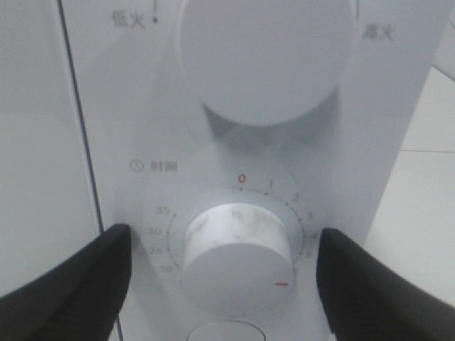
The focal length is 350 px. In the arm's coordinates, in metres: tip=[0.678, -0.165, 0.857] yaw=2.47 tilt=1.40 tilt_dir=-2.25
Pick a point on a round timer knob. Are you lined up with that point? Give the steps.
Round timer knob: pixel (238, 249)
Spot straight below the gripper: (228, 249)
Error right in the image ≈ 0.002 m
Error up in the image ≈ -0.012 m
Image right, in the arm's axes = (cos(yaw), sin(yaw)) = (cos(2.47), sin(2.47)) = (-0.783, 0.622)
Image up, in the arm's axes = (-sin(yaw), cos(yaw)) = (-0.622, -0.783)
Move = error right × image right + error up × image up = 0.002 × (-0.783, 0.622) + (-0.012) × (-0.622, -0.783) = (0.006, 0.011) m
Target = tip + move = (0.678, -0.165) + (0.006, 0.011) = (0.684, -0.154) m
Length of the move = √(0.006² + 0.011²) = 0.013 m
Lined up (within 0.02 m)? 0.013 < 0.02, so yes
